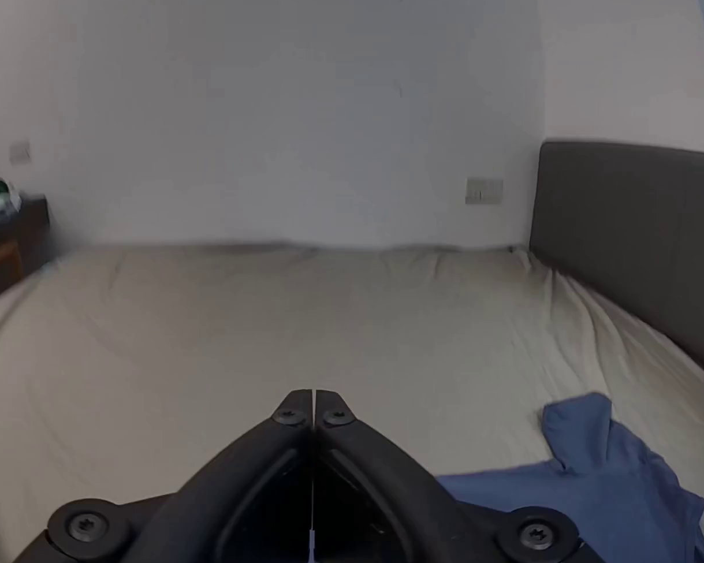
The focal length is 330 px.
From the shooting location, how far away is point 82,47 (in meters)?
0.828

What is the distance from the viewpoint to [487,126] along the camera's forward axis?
3.849ft

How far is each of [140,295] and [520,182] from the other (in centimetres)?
148.5

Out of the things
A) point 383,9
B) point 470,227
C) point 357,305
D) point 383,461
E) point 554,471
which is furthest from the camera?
point 470,227

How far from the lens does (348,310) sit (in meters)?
0.812

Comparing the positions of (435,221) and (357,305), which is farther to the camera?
(435,221)

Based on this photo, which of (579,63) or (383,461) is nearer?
(383,461)

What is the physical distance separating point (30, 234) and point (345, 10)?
65.21 inches

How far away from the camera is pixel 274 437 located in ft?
0.266

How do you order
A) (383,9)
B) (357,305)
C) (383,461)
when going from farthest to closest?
(383,9) → (357,305) → (383,461)

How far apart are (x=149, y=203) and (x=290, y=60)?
80.9cm

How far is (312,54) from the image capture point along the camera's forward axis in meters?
1.010

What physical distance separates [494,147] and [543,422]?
1.116m

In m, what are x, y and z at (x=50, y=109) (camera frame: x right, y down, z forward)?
(-1.352, -0.749, 0.904)

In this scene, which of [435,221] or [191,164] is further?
[435,221]

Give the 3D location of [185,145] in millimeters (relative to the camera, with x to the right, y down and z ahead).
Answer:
(-638, -520, 1080)

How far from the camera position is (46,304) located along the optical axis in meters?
0.658

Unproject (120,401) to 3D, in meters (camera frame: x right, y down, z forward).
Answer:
(-0.377, 0.212, 0.438)

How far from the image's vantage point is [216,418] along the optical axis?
0.453 meters

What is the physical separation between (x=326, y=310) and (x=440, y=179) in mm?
766

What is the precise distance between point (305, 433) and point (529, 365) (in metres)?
0.662

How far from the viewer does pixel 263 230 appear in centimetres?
124.6

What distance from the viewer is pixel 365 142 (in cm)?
115.9
